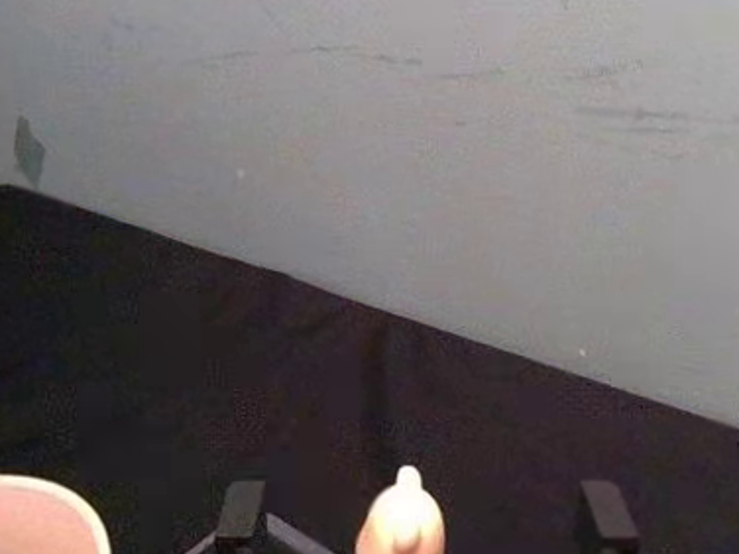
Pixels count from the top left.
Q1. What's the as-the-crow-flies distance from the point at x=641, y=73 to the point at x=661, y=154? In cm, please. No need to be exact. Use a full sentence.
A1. The direct distance between the point at x=641, y=73 and the point at x=661, y=154 works out to 4 cm.

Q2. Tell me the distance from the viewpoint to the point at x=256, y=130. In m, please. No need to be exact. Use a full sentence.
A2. The point at x=256, y=130 lies at roughly 0.57 m from the camera.

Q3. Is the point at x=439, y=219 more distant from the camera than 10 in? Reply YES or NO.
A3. YES.

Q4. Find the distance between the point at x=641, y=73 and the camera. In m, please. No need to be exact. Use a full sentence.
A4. From the viewpoint of this photo, the point at x=641, y=73 is 0.37 m away.

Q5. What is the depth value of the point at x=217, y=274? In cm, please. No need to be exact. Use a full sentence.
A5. The z-distance from the camera to the point at x=217, y=274 is 61 cm.

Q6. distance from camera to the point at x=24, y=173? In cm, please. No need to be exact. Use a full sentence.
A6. Seen from the camera, the point at x=24, y=173 lies at a depth of 84 cm.

